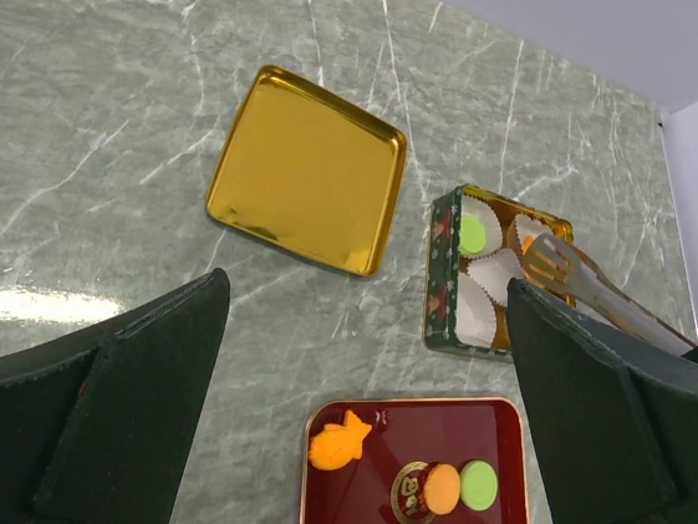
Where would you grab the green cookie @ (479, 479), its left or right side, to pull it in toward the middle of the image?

Left

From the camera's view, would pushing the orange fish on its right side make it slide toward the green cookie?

No

